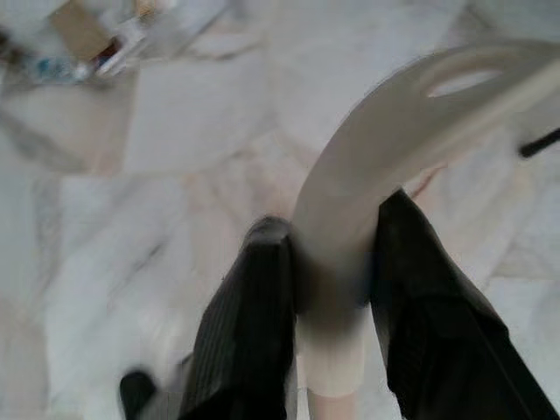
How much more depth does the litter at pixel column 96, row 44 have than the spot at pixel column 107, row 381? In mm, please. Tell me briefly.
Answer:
Around 116 millimetres, I think.
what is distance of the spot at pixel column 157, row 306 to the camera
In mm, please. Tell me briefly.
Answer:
713 millimetres.
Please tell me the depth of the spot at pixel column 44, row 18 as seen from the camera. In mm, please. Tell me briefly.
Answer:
About 902 millimetres from the camera.
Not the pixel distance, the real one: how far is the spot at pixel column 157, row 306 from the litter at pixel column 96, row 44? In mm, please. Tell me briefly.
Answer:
They're about 602 millimetres apart.
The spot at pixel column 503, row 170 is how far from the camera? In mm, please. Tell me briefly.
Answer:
753 millimetres, roughly.
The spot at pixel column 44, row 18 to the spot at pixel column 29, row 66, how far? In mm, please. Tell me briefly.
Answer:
They're about 143 millimetres apart.
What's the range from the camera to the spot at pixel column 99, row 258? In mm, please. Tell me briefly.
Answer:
Roughly 749 millimetres from the viewpoint.
